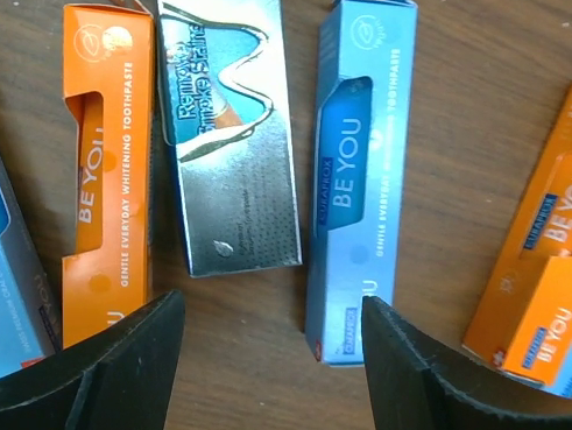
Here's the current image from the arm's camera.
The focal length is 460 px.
Q1. Tell me how far it is between the point at (392, 177) and the point at (559, 279). Use metres. No need to be exact. Reply in plain English.
A1. Measured in 3D, the distance from the point at (392, 177) to the point at (559, 279) is 0.10 metres.

Q2. Tell me how far it is between the point at (139, 268) and the point at (301, 196). Use metres. No need to be exact. Reply in plain English.
A2. Measured in 3D, the distance from the point at (139, 268) to the point at (301, 196) is 0.09 metres.

Q3. Tell me how far it is between the point at (292, 119) and the point at (305, 282). Use metres. No need to be exact. Reply in plain English.
A3. Measured in 3D, the distance from the point at (292, 119) to the point at (305, 282) is 0.08 metres.

Q4. What's the distance from my viewpoint to the point at (305, 282)? Use metres. No need to be exact. Reply in plain English.
A4. From the viewpoint of this photo, the point at (305, 282) is 0.24 metres away.

Q5. Tell me the distance from the viewpoint to the point at (139, 268). Use metres. No need to be exact. Reply in plain English.
A5. From where the picture was taken, the point at (139, 268) is about 0.18 metres away.

Q6. How far away from the viewer does the point at (292, 119) sit? Use metres. No need to be exact. Reply in plain English.
A6. The distance from the camera to the point at (292, 119) comes out to 0.22 metres.

